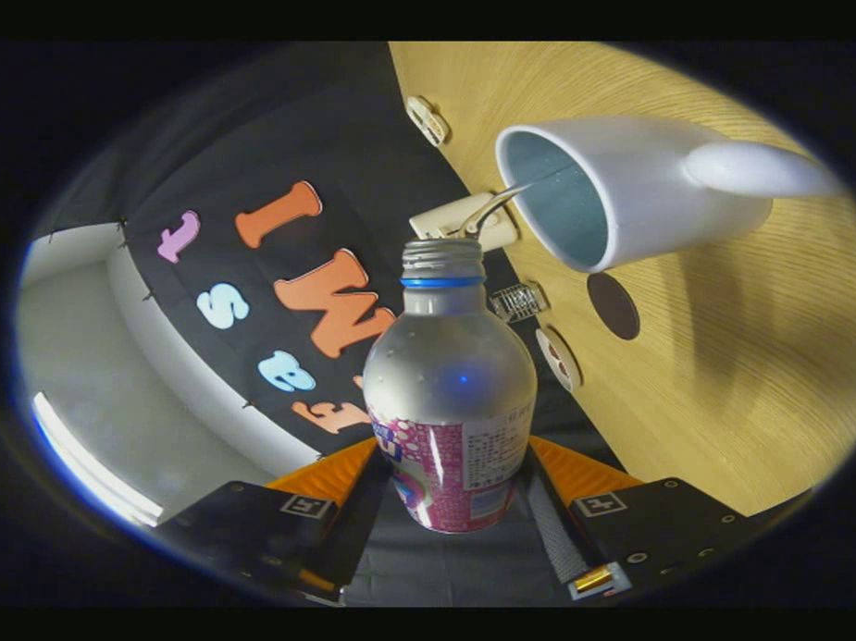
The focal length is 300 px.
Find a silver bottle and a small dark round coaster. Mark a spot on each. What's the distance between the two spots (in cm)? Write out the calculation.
Silver bottle: pixel (448, 369), depth ≈ 9.4 cm
Small dark round coaster: pixel (612, 302), depth ≈ 31.4 cm
Difference in the image plane ≈ 20.2 cm
Depth difference = 31.4 - 9.4 = 22.0 cm
Total distance = √(difference in the image plane² + depth difference²) = √(20.2² + 22.0²) = 29.9 cm
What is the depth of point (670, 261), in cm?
17.6
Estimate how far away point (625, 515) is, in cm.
6.3
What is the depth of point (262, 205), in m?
0.69
